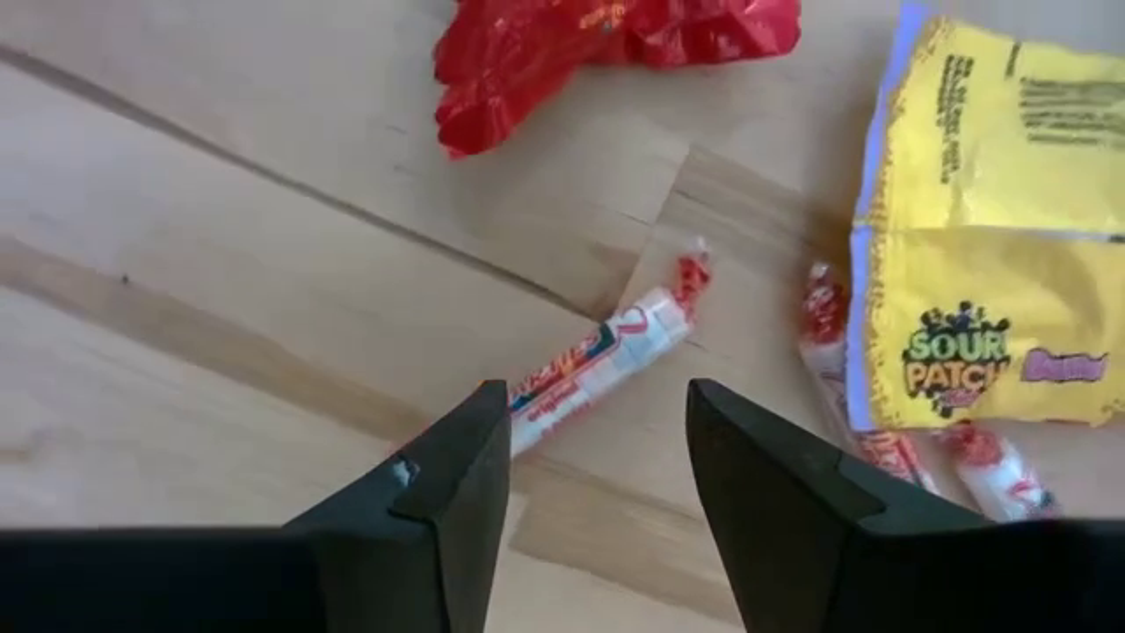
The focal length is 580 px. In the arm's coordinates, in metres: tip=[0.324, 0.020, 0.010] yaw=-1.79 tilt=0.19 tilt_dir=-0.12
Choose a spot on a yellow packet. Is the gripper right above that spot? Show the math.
Yellow packet: pixel (994, 229)
Where the gripper would land: (609, 392)
Offset right in the image ≈ 0.078 m
Offset up in the image ≈ 0.034 m
Image right, in the arm's axes = (cos(yaw), sin(yaw)) = (cos(-1.79), sin(-1.79)) = (-0.217, -0.976)
Image up, in the arm's axes = (-sin(yaw), cos(yaw)) = (0.976, -0.217)
Move = offset right × image right + offset up × image up = 0.078 × (-0.217, -0.976) + 0.034 × (0.976, -0.217) = (0.016, -0.084) m
Goal = tip + move = (0.324, 0.020) + (0.016, -0.084) = (0.340, -0.064) m
Distance to move = √(0.016² + (-0.084)²) = 0.086 m
Lined up (within 0.02 m)? 0.086 ≥ 0.02, so no
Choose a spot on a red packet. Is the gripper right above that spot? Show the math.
Red packet: pixel (598, 43)
Where the gripper would land: (609, 392)
Offset right in the image ≈ -0.004 m
Offset up in the image ≈ 0.067 m
Image right, in the arm's axes = (cos(yaw), sin(yaw)) = (cos(-1.79), sin(-1.79)) = (-0.217, -0.976)
Image up, in the arm's axes = (-sin(yaw), cos(yaw)) = (0.976, -0.217)
Move = offset right × image right + offset up × image up = -0.004 × (-0.217, -0.976) + 0.067 × (0.976, -0.217) = (0.066, -0.011) m
Goal = tip + move = (0.324, 0.020) + (0.066, -0.011) = (0.390, 0.009) m
Distance to move = √(0.066² + (-0.011)²) = 0.067 m
Lined up (within 0.02 m)? 0.067 ≥ 0.02, so no
